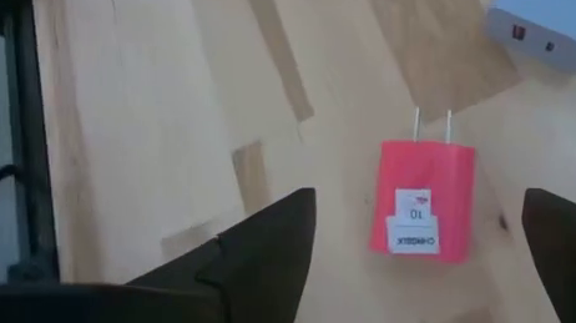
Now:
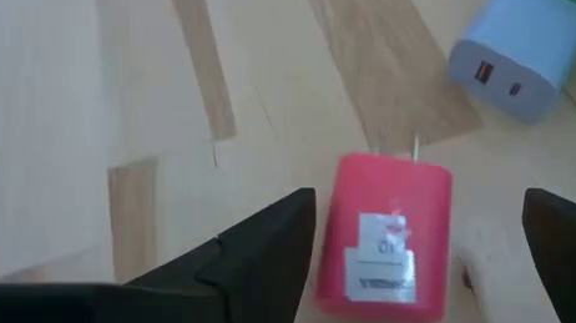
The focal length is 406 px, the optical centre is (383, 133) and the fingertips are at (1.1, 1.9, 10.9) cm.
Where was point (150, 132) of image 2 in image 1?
[252, 120]
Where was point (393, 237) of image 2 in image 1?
[421, 206]
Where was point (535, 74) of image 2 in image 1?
[563, 36]
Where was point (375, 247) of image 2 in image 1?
[408, 214]
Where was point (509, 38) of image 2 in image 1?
[534, 1]
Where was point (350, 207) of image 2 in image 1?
[388, 185]
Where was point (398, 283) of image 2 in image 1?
[426, 240]
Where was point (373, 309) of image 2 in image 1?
[410, 258]
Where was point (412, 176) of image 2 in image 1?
[437, 156]
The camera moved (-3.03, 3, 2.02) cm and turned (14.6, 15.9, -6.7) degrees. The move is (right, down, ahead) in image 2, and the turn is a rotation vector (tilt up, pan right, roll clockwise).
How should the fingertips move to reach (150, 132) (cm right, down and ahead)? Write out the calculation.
In image 1: (252, 120)
Lens distortion: small
Without the rotation = (252, 120) rotated by (-14.6, -15.9, 6.7) degrees = (103, 206)
Shift in y = 206 - 132 = 74 px
Pixels from centre = 206 - 133 = 73 px
Depth = (focal length · move down - pixels from centre · move ahead) / shift = (406 · 3 - 73 · 2.02) / 74 = (1218 - 147.46) / 74 = 1070.54 / 74 = 14.5 cm
Right of the camera = (x - centre x) · depth / focal length = (150 - 383) · 14.5 / 406 = -8.3 cm
Down from the camera = (y - centre y) · depth / focal length = (132 - 133) · 14.5 / 406 = 0.0 cm
From the fingertips = (right, down, depth) - fingertips = (-8.3, 0.0, 14.5) - (1.1, 1.9, 10.9) = (-9.4, -1.9, 3.6) cm
Between the fingers? no
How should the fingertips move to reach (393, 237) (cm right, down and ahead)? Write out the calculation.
In image 1: (421, 206)
Lens distortion: small
Without the rotation = (421, 206) rotated by (-14.6, -15.9, 6.7) degrees = (289, 321)
Shift in x = 289 - 393 = -104 px
Pixels from centre = 289 - 383 = -94 px
Depth = (focal length · move right - pixels from centre · move ahead) / shift = (406 · (-3.03) - (-94) · 2.02) / (-104) = (-1230.18 - (-189.88)) / (-104) = -1040.3 / (-104) = 10.0 cm
Right of the camera = (x - centre x) · depth / focal length = (393 - 383) · 10.0 / 406 = 0.2 cm
Down from the camera = (y - centre y) · depth / focal length = (237 - 133) · 10.0 / 406 = 2.6 cm
From the fingertips = (right, down, depth) - fingertips = (0.2, 2.6, 10.0) - (1.1, 1.9, 10.9) = (-0.9, 0.7, -0.9) cm
Between the fingers? yes
